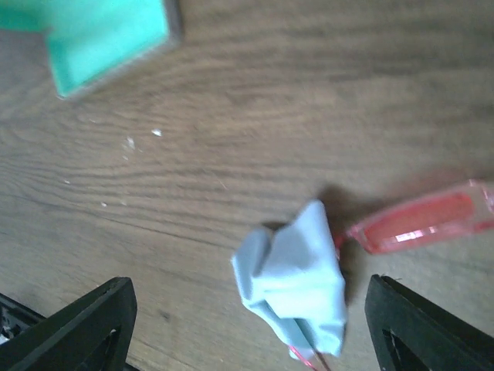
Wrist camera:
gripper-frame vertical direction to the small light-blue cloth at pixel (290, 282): Down.
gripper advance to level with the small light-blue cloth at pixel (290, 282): 6 cm.
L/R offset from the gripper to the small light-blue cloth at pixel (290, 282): 2 cm right.
